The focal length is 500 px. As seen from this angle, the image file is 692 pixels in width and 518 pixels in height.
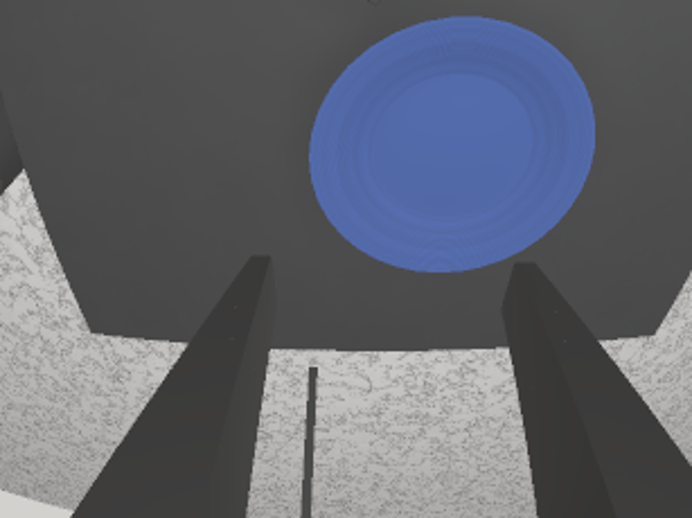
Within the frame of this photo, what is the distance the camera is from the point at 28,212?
5.013 ft

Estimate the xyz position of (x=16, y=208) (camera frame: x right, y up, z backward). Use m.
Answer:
(-1.189, 0.148, -1.515)

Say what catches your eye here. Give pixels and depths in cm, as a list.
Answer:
- plate (451,145): 37.9 cm

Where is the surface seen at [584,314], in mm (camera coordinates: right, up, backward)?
(273, -69, -525)

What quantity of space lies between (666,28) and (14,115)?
559mm

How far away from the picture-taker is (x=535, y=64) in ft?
1.05

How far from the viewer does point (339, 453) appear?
8.562ft

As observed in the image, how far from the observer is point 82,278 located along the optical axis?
1.605 ft

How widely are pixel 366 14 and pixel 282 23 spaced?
59 millimetres

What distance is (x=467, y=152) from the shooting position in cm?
38.3

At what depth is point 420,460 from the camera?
2687 mm

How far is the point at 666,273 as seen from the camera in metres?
0.49

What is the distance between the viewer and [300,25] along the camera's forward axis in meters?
0.32
